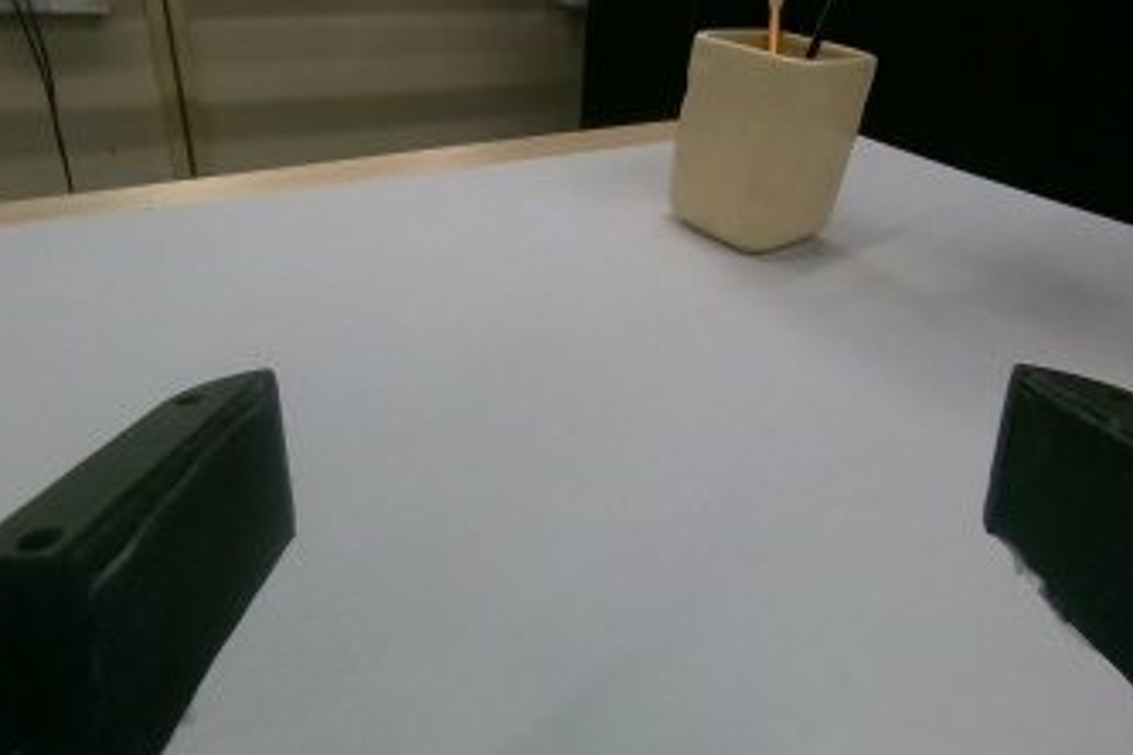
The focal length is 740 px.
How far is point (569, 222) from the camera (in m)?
0.443
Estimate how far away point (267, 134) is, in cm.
148.4
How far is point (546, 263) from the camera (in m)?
0.391
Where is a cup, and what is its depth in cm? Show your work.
Position in the image: (774, 110)
Opposite edges: (682, 121), (844, 161)
Size in the image = sqrt((844 - 682)**2 + (161 - 121)**2) = 167 px
Actual size ~ 9.4 cm
Distance = focal length * actual size / size in the image = 740 * 9.4 / 167 = 41.7 cm
